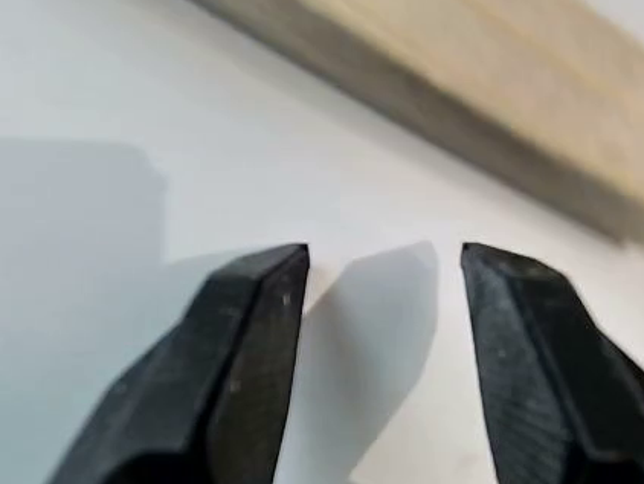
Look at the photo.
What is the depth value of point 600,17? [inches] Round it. 4 inches
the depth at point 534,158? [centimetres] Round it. 10 centimetres
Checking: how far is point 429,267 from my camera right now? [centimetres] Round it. 11 centimetres
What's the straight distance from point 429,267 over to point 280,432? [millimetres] 53 millimetres
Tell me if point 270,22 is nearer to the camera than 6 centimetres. no
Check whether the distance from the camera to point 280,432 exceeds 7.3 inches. no
